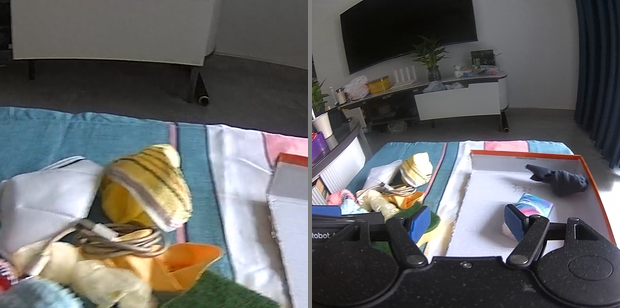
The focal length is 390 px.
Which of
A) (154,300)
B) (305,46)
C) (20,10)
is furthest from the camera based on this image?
(305,46)

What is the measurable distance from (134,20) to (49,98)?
38.0 centimetres

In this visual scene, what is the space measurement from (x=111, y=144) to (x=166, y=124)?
67 mm

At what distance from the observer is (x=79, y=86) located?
4.243ft

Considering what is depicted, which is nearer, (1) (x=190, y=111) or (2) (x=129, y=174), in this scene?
(2) (x=129, y=174)

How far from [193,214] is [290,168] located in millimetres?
92

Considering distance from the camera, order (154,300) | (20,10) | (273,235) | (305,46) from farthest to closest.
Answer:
(305,46) > (20,10) > (273,235) > (154,300)

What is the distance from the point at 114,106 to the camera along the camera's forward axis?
120.8cm

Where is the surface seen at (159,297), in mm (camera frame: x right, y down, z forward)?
(3, 85, 222)

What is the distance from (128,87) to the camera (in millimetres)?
1312

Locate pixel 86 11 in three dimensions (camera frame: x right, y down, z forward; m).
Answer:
(-0.181, -0.380, 0.983)

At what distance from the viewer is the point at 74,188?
26.8 centimetres

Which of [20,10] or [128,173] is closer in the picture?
[128,173]

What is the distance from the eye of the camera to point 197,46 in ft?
3.565

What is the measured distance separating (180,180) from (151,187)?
2.1 centimetres

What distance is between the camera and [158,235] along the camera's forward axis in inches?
10.03

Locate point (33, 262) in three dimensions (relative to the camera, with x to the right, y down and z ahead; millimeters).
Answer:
(-70, 59, 211)

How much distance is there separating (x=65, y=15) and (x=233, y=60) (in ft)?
2.382

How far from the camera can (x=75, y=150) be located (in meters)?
0.384

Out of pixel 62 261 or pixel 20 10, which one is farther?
pixel 20 10

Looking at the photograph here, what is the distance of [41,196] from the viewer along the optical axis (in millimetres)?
259

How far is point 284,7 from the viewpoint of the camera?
1.343 meters

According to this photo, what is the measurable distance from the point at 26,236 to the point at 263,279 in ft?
0.536
